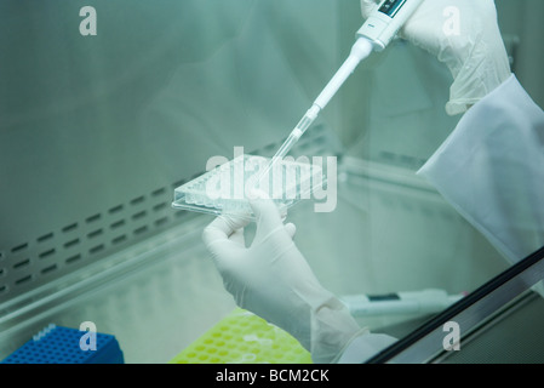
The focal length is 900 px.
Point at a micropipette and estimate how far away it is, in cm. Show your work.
Pixel: (400, 302)
Edge pixels: (345, 306), (464, 295)
Size in pixels = √((464 − 345)² + (306 − 295)²) = 120 px
Physical size ≈ 11.9 cm
Distance from the camera = focal length × physical size ÷ size in pixels = 900 × 11.9 ÷ 120 = 89.2 cm
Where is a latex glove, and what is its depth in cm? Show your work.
Pixel: (279, 281)
Edge pixels: (219, 217), (342, 349)
Size in pixels = √((342 − 219)² + (349 − 217)²) = 180 px
Physical size ≈ 15.3 cm
Distance from the camera = focal length × physical size ÷ size in pixels = 900 × 15.3 ÷ 180 = 76.5 cm
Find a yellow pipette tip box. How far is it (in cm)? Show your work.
Pixel: (244, 343)
Edge pixels: (170, 360), (299, 343)
Size in pixels = √((299 − 170)² + (360 − 343)²) = 130 px
Physical size ≈ 12.8 cm
Distance from the camera = focal length × physical size ÷ size in pixels = 900 × 12.8 ÷ 130 = 88.6 cm
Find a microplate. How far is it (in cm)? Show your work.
Pixel: (246, 180)
Edge pixels: (173, 198), (322, 173)
Size in pixels = √((322 − 173)² + (198 − 173)²) = 151 px
Physical size ≈ 14.1 cm
Distance from the camera = focal length × physical size ÷ size in pixels = 900 × 14.1 ÷ 151 = 84.0 cm
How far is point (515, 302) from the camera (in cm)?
78.0
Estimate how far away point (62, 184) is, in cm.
90.9
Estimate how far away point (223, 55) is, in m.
1.010
